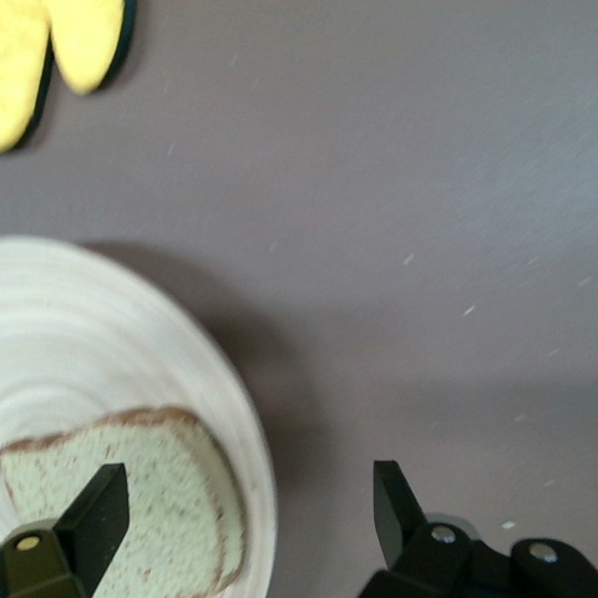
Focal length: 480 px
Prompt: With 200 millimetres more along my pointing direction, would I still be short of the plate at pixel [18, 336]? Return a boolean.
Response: false

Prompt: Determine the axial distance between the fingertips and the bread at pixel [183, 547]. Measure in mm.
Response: 76

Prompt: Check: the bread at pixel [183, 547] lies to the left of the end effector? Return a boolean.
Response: true

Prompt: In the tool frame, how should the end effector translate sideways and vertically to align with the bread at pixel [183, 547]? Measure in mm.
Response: left: 39, down: 77

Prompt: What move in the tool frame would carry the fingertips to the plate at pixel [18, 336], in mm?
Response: left: 141, up: 25, forward: 120

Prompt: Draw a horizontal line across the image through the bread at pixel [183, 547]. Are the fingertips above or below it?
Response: above

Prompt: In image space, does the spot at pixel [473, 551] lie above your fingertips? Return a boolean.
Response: false

